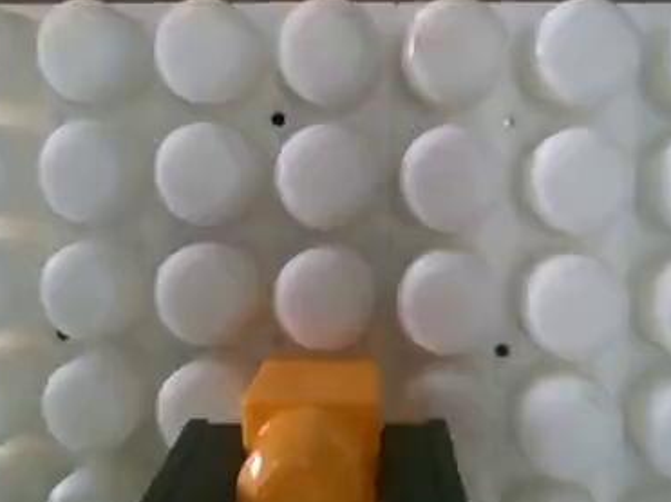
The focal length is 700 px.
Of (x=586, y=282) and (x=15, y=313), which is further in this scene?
(x=15, y=313)

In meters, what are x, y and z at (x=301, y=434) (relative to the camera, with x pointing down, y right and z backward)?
(0.032, -0.006, -0.124)

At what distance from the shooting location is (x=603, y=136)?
167 mm

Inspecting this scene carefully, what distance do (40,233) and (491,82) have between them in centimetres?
12.6

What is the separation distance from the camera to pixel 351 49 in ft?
0.564

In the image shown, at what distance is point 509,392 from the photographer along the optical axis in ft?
0.597

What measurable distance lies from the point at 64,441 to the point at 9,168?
0.074 m

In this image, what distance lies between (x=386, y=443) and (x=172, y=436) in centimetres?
7.5

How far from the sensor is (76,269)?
0.186 m

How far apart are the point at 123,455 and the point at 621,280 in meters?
0.140

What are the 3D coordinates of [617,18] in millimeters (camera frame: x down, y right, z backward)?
(-56, 68, -163)

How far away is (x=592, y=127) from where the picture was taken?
170 mm

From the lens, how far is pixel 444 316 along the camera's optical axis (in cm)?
17.6

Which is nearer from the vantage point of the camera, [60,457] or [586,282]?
[586,282]

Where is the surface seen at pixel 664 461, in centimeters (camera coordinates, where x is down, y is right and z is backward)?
(5.3, 8.3, -17.3)

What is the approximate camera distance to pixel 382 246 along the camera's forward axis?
183mm

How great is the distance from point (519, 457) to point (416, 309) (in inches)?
1.90

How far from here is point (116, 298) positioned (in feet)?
0.616

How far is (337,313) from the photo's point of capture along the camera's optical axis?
18.0 cm

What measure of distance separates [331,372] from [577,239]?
73mm
